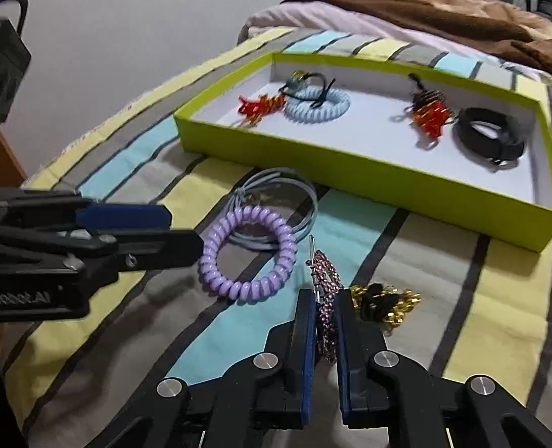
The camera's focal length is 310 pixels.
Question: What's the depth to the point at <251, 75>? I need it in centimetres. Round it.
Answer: 29cm

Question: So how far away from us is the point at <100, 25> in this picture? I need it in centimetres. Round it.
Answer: 90cm

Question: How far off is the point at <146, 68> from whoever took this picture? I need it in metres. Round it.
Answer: 1.15m

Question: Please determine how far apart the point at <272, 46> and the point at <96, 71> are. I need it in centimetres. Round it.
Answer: 102cm

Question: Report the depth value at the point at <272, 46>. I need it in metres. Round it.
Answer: 0.41m

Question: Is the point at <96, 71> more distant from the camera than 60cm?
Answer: yes

